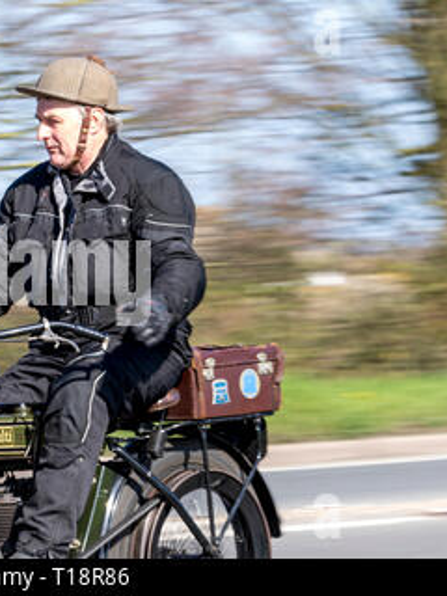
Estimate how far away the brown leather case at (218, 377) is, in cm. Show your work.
Opposite edges: (176, 387), (281, 382)
Physical size ≈ 35.0 cm
Apparent size = sqrt((281 - 176)^2 + (387 - 382)^2) = 105 px
Focal length ≈ 2590 px
Depth = focal length * physical size / apparent size = 2590 * 35.0 / 105 = 863.3 cm
